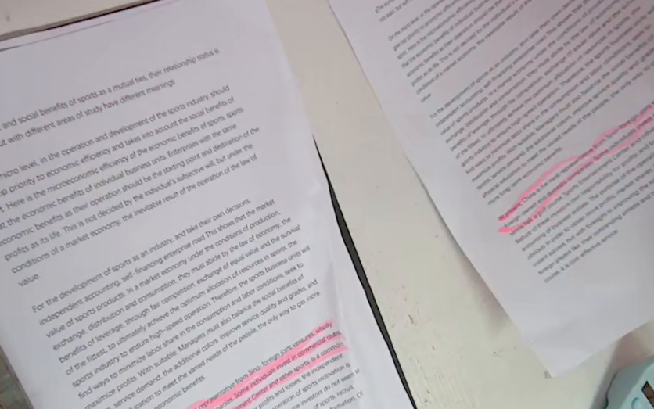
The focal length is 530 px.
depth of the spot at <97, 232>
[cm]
25.5
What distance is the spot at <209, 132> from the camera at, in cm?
29.5
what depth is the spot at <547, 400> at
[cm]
42.9
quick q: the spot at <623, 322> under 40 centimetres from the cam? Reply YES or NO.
NO
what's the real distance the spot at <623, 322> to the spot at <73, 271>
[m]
0.470
